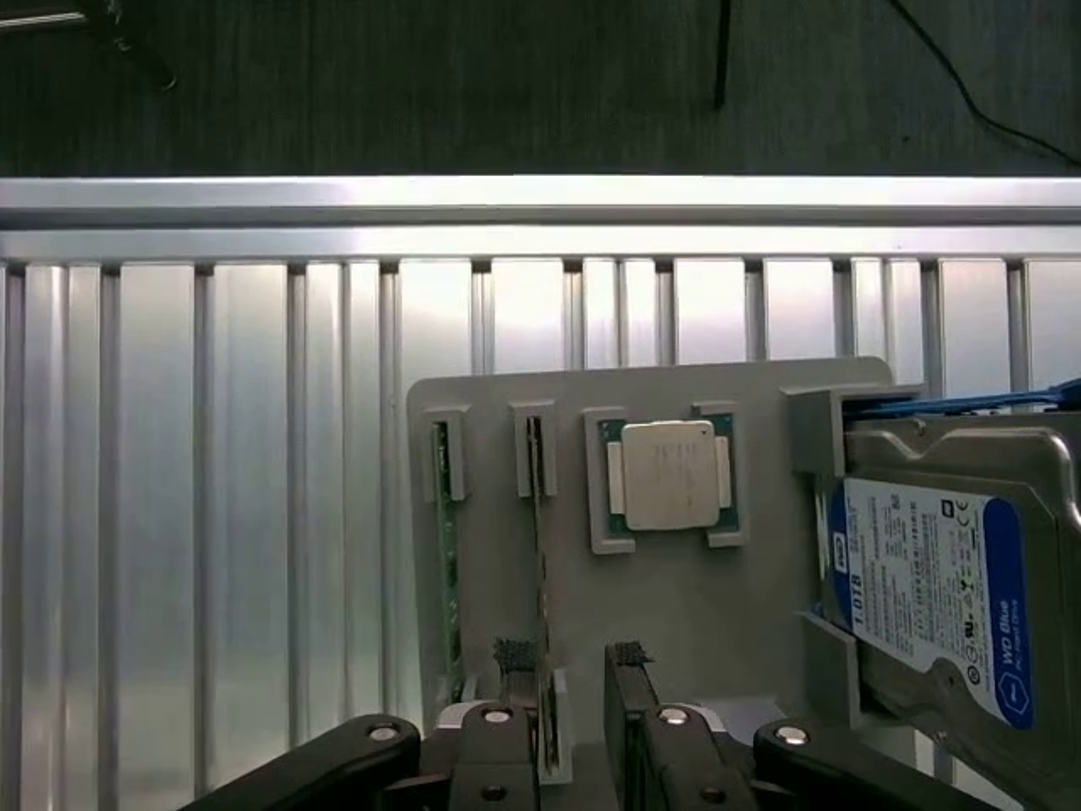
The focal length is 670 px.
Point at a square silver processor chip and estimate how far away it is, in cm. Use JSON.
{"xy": [669, 457], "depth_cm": 26.6}
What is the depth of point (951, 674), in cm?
19.2
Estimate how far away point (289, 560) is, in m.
0.282
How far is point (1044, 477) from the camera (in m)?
0.155
